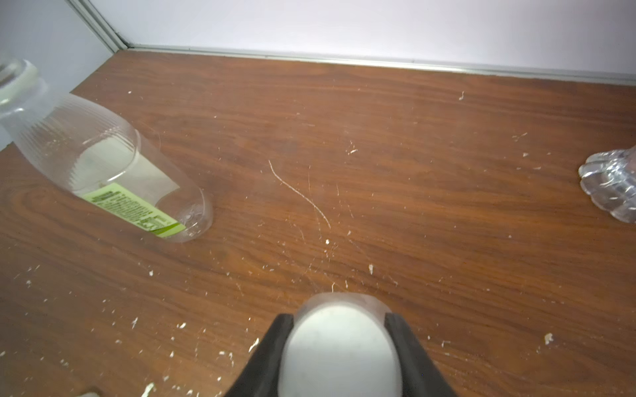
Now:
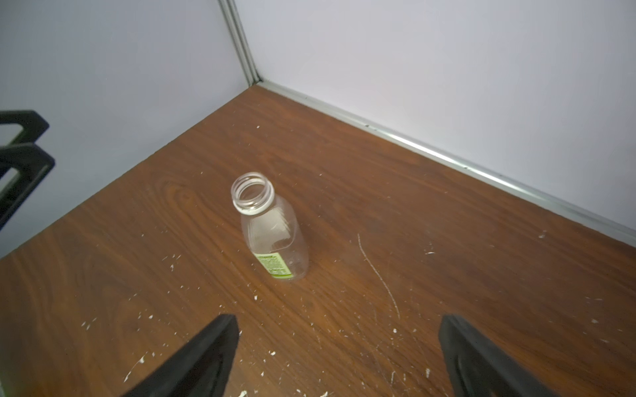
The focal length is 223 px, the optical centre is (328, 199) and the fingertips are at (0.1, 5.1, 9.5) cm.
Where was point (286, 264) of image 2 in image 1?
[155, 207]
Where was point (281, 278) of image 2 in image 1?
[174, 235]
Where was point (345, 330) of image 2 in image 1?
[270, 263]
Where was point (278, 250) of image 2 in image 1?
[114, 179]
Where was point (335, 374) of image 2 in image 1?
[264, 315]
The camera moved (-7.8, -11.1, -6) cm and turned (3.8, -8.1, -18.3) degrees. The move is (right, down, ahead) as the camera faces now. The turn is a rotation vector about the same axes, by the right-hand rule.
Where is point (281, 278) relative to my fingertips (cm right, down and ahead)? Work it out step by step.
In image 1: (174, 235)
Lens distortion: small
Without the rotation = (174, 235) rotated by (-3.8, 8.1, 18.3) degrees = (210, 205)
Disparity in y = 205 − 278 = -73 px
Pixels from centre = 205 − 199 = 6 px
Depth = (focal length × move down − pixels from centre × move ahead) / disparity = (223 × (-11.1) − 6 × (-6)) / (-73) = (-2475.3 − (-36)) / (-73) = -2439.3 / (-73) = 33.4 cm
Right of the camera ≈ -7.1 cm
Down from the camera ≈ 11.0 cm
Offset = (right, down, depth) − fingertips = (-7.1, 11.0, 33.4) − (0.1, 5.1, 9.5) = (-7.2, 5.9, 23.9) cm
Would the fingertips close on that exact spot? no
